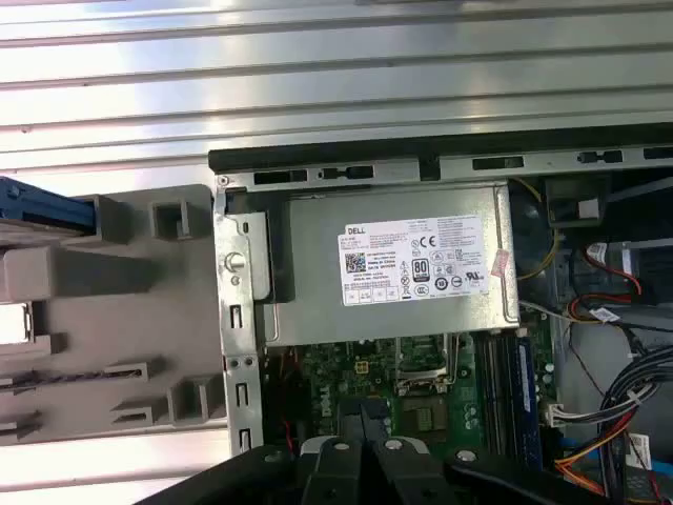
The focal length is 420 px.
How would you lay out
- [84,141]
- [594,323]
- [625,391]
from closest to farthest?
1. [625,391]
2. [594,323]
3. [84,141]

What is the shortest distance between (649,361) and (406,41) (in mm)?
337

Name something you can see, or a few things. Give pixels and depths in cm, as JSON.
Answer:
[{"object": "disk", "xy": [41, 206], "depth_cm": 27.1}]

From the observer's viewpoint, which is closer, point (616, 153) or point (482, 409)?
point (616, 153)

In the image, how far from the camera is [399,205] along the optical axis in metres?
0.221

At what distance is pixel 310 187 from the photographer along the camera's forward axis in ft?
0.695

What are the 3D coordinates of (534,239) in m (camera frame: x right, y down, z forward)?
(0.181, -0.017, 0.375)

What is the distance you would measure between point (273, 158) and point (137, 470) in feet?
1.054

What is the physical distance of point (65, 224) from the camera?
302 millimetres

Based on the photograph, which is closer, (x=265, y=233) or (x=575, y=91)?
(x=265, y=233)

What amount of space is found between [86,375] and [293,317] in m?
0.243

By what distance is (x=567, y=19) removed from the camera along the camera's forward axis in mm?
392

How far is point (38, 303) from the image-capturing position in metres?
0.361

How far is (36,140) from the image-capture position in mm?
377

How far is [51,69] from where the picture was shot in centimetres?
37.9

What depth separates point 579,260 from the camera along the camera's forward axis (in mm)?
318

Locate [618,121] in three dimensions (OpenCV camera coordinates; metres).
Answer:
(0.265, -0.128, 0.385)

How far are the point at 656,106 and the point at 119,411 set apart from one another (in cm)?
55.4
